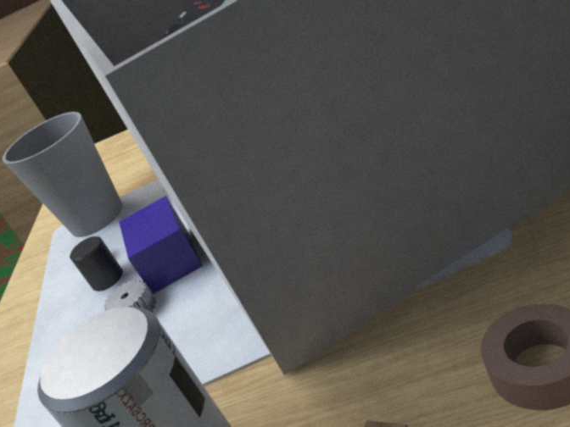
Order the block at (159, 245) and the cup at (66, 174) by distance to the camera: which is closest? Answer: the block
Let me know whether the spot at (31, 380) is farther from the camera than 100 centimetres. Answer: no
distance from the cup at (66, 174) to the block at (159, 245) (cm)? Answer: 16.5 centimetres
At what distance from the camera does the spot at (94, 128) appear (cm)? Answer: 187.9 centimetres
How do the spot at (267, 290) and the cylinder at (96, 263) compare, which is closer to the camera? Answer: the spot at (267, 290)
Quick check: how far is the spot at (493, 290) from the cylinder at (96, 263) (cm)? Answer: 33.3 centimetres
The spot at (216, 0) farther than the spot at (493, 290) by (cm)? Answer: 16.9 centimetres
